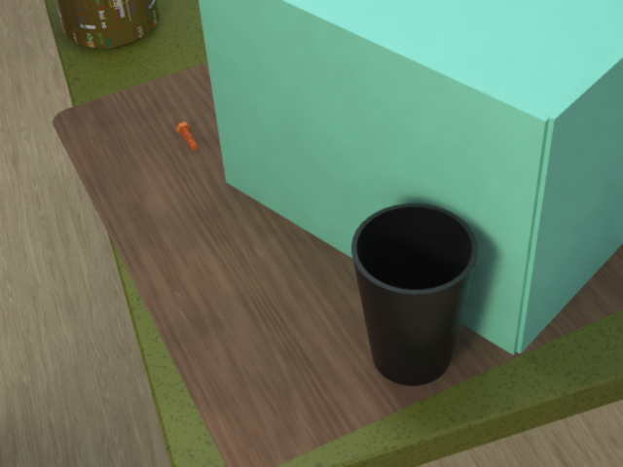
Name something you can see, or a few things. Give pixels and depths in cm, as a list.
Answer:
- bolt (186,133): 82.3 cm

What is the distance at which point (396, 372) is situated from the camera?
641 millimetres

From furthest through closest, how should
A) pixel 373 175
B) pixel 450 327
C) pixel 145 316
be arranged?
pixel 145 316 → pixel 373 175 → pixel 450 327

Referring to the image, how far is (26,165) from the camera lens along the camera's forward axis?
7.338 feet

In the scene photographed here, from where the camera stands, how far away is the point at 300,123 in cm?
67.8

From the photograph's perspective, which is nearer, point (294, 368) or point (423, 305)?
point (423, 305)

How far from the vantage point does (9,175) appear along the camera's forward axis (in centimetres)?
221.7

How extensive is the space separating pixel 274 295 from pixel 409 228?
0.408 ft

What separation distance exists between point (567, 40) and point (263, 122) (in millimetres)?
221

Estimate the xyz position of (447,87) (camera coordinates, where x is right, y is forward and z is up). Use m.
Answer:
(0.073, 0.562, 0.079)

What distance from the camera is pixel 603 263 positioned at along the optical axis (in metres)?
0.711

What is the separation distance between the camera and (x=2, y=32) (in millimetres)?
2600

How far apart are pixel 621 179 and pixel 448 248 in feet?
0.409

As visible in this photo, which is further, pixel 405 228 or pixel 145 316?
pixel 145 316

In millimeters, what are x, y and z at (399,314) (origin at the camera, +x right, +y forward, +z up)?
(50, 590, -46)

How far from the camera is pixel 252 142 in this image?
0.732 m

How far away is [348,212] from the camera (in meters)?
0.699

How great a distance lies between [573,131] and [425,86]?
0.274 feet
